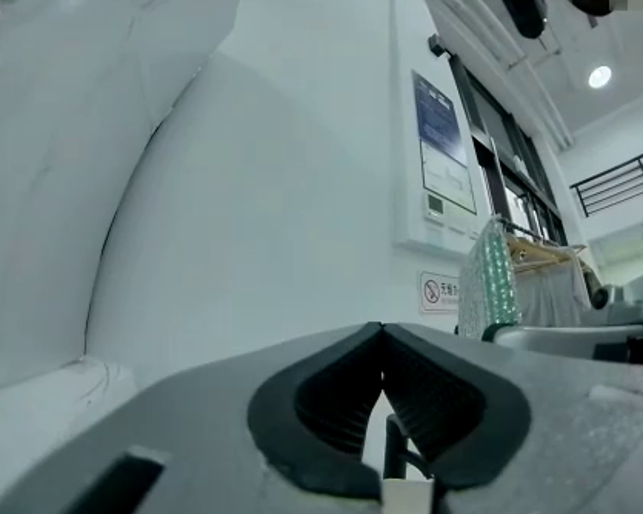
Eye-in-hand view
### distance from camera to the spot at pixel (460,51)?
about 2107 mm

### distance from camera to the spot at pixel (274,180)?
about 464 mm

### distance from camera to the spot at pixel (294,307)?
about 438 mm

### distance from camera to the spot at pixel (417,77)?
about 784 mm

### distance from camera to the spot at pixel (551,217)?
about 2431 mm

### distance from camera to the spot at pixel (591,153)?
about 2559 mm

